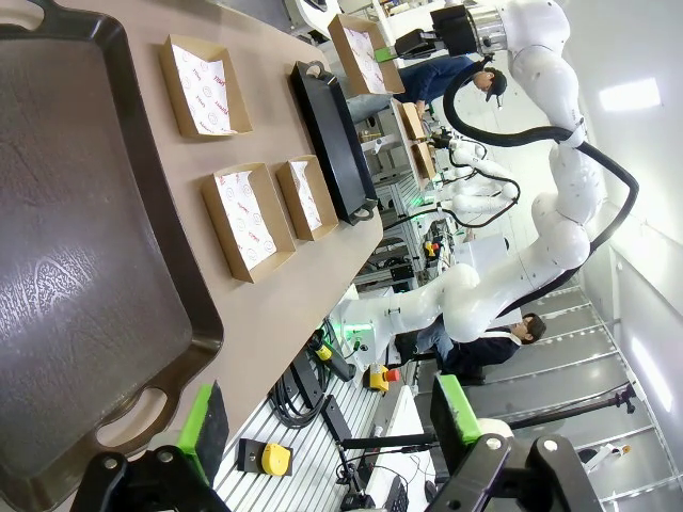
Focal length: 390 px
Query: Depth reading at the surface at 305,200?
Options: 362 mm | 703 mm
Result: 703 mm
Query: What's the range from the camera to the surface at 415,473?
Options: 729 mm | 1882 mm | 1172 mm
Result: 1172 mm
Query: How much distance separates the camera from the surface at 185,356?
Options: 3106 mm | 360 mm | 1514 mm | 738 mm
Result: 360 mm
